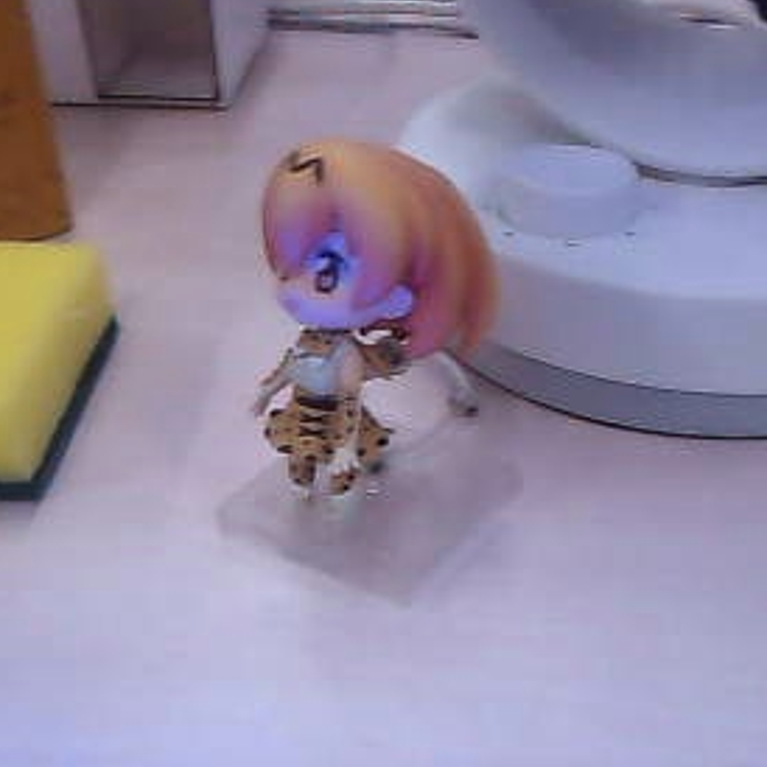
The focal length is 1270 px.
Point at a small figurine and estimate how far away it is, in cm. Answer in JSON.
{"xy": [382, 264], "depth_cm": 28.6}
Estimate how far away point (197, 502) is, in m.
0.349
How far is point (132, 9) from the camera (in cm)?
56.4
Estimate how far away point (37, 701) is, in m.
0.289
